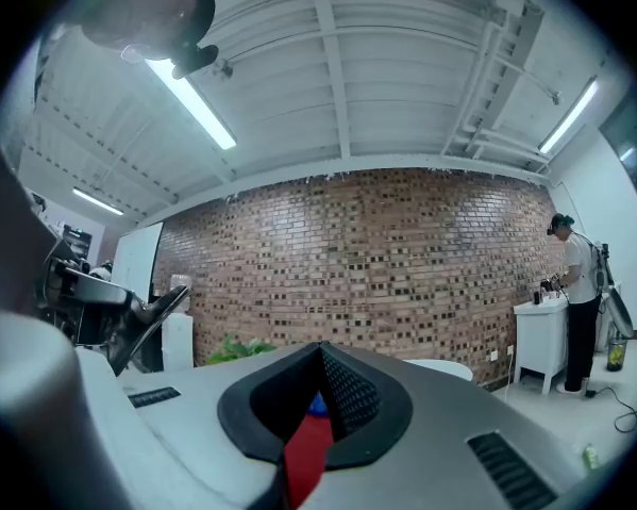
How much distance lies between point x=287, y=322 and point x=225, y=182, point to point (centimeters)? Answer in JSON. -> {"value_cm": 244.1}
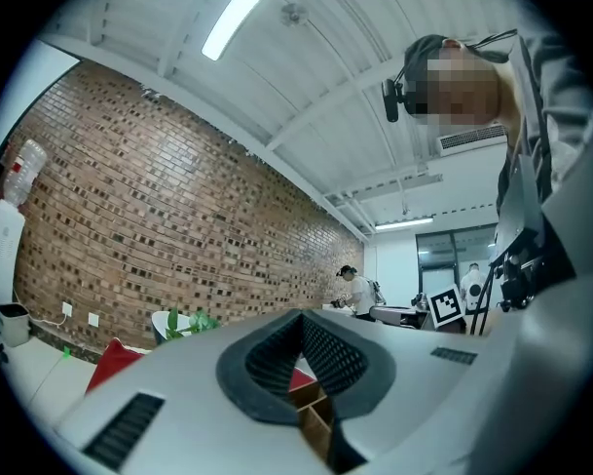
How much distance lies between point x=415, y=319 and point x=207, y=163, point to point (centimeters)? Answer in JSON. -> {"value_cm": 195.4}
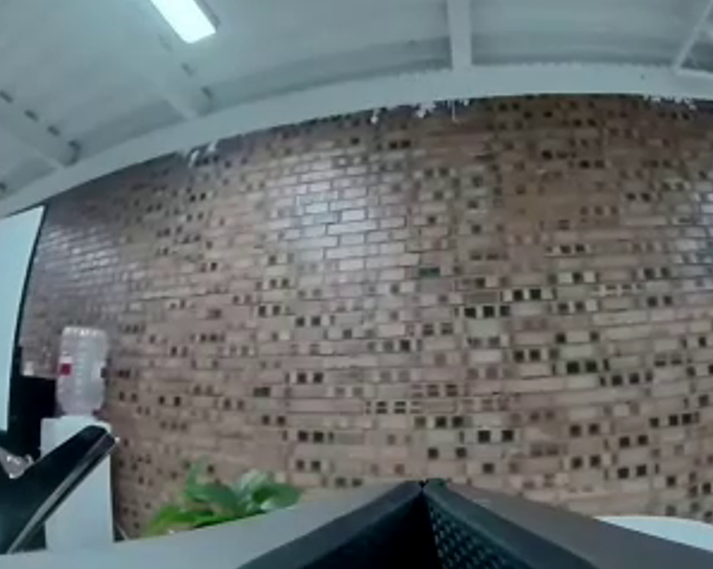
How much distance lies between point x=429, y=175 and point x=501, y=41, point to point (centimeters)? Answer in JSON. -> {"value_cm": 117.1}
